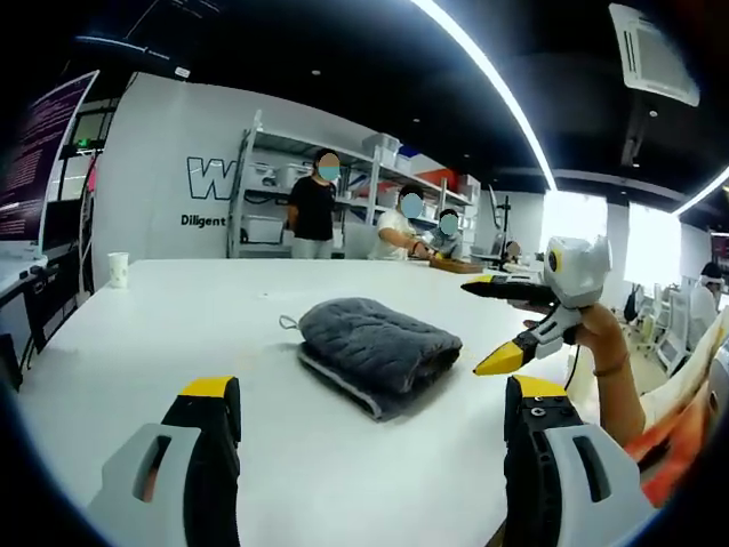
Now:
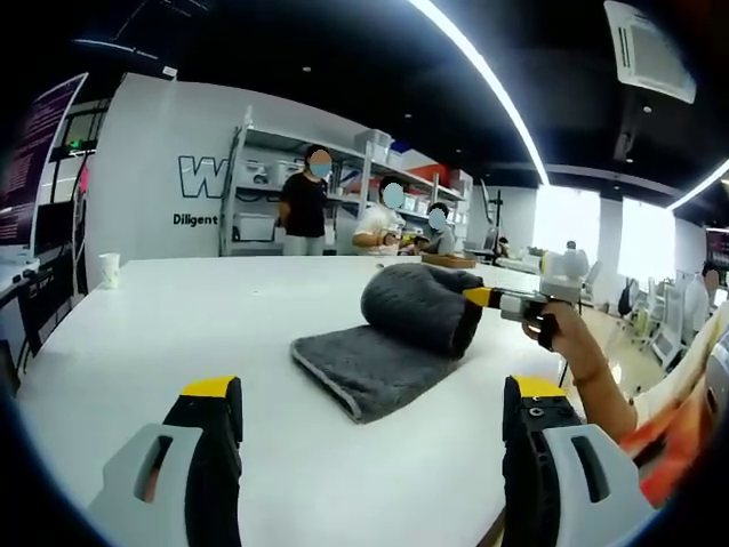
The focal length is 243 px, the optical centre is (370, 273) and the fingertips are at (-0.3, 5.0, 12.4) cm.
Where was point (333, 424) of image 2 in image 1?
[340, 425]
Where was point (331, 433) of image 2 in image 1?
[337, 434]
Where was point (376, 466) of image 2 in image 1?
[383, 466]
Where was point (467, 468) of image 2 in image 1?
[472, 469]
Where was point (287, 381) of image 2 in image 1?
[295, 383]
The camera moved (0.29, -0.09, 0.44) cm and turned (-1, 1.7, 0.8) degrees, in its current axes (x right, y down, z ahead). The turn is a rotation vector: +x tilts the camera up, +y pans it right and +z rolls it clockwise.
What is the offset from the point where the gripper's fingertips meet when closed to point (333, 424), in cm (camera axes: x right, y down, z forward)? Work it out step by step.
Same point in image 1: (340, 425)
Lens distortion: too large to triangulate
Estimated depth ~ 18.6 cm
Right of the camera ~ -3.4 cm
Down from the camera ~ 13.5 cm
Offset = (right, down, depth) - fingertips = (-3.4, 13.5, 18.6) - (-0.3, 5.0, 12.4) = (-3.1, 8.5, 6.2) cm
Between the fingers? no
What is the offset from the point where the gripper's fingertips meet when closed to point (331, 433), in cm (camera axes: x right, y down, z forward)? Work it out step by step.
Same point in image 1: (337, 434)
Lens distortion: too large to triangulate
Estimated depth ~ 17.4 cm
Right of the camera ~ -3.3 cm
Down from the camera ~ 13.7 cm
Offset = (right, down, depth) - fingertips = (-3.3, 13.7, 17.4) - (-0.3, 5.0, 12.4) = (-3.0, 8.7, 5.0) cm
Between the fingers? no
